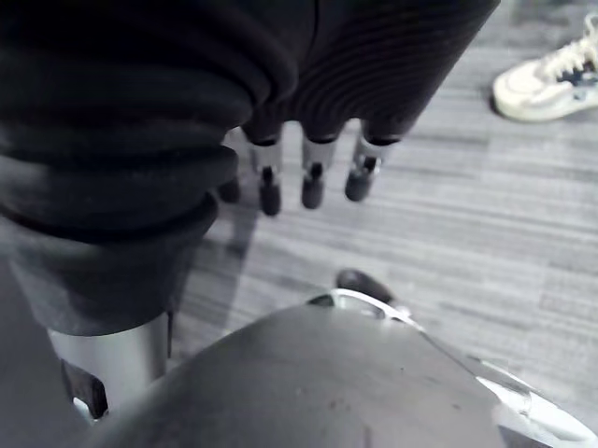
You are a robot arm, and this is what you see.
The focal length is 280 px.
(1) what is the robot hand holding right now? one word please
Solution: nothing
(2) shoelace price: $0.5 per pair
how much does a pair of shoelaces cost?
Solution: a pair of shoelaces costs $0.5.
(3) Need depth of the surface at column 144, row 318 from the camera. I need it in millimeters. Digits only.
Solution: 62
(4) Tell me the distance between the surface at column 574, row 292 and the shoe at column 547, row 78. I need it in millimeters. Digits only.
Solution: 351
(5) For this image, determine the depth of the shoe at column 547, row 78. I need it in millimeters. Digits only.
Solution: 455
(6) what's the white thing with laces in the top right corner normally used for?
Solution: it's a shoe, worn to protect and cushion a foot while walking.
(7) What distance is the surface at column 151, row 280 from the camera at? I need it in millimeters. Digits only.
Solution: 59
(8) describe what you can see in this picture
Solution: the view looks down past dark, ribbed robot parts with several black-tipped metallic fingers, and a smooth grey curved surface fills the bottom. below is a grey streaky floor, with a white sneaker partly in view at the top right.
